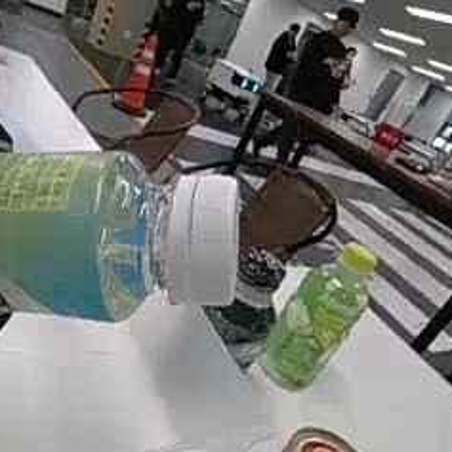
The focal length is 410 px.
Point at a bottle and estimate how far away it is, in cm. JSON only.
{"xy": [327, 304], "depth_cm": 36.9}
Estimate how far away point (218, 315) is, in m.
0.315
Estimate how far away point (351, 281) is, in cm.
36.8
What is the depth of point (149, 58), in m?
4.024
